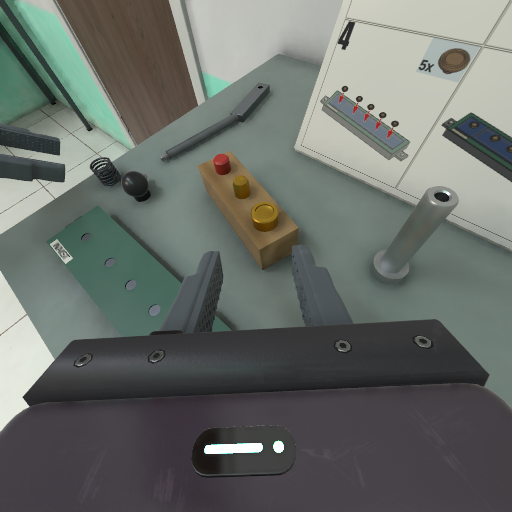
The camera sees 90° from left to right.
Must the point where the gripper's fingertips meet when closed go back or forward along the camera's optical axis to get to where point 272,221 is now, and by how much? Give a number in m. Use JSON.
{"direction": "forward", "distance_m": 0.068}

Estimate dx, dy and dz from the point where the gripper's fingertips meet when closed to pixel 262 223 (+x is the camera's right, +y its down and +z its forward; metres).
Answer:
(0.005, -0.033, 0.068)

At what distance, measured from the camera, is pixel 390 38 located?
0.254 m

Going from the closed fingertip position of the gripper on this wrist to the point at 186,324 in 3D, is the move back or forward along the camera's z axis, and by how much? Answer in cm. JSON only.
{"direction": "back", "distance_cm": 6.4}

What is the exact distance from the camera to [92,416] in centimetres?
5.5

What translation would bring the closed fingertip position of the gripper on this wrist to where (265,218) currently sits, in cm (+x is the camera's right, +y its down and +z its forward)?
(0.8, -3.8, 7.2)

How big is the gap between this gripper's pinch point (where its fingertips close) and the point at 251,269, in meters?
0.108

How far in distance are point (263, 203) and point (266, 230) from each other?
0.026 m

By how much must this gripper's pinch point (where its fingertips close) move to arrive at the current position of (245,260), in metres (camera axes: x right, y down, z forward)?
(-0.012, 0.001, 0.113)

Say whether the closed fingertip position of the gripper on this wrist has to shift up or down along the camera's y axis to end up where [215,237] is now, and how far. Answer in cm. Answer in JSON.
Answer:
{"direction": "up", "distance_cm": 2.5}

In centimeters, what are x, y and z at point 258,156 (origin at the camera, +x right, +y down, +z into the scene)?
(0.4, -14.0, 36.1)

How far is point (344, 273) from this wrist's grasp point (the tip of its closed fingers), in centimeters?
13.1

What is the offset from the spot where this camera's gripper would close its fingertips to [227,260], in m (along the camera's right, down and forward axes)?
(-0.032, 0.001, 0.116)

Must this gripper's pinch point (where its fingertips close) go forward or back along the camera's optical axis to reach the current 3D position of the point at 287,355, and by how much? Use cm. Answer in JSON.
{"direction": "back", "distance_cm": 9.7}

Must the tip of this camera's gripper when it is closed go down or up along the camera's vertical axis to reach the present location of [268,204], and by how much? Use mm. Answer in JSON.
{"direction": "up", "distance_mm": 52}

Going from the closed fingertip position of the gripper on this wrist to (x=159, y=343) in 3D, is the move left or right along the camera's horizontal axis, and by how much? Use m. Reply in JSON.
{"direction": "left", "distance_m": 0.028}

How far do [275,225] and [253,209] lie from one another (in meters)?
0.025

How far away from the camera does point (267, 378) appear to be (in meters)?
0.061

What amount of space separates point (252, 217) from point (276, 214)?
0.022m

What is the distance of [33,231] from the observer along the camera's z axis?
0.327 m
